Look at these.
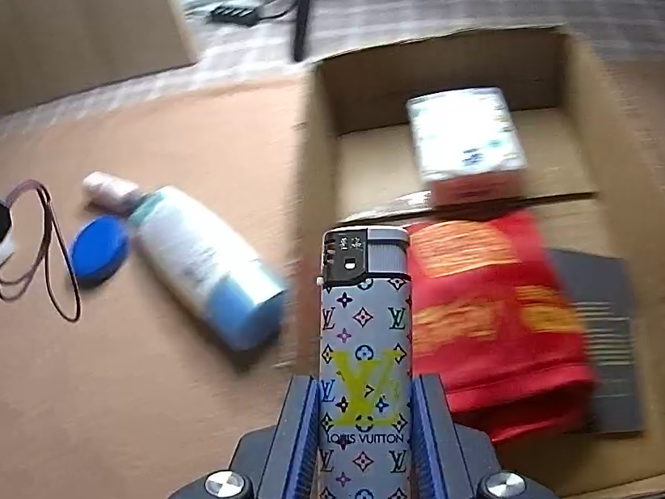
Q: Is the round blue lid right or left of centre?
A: left
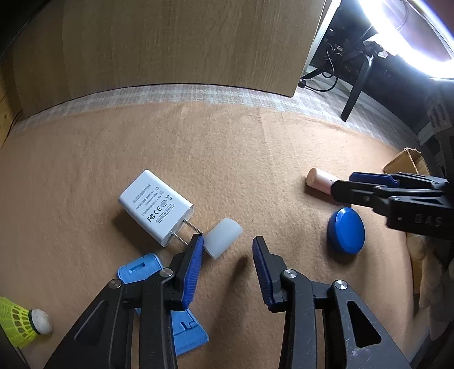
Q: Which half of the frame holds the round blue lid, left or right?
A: right
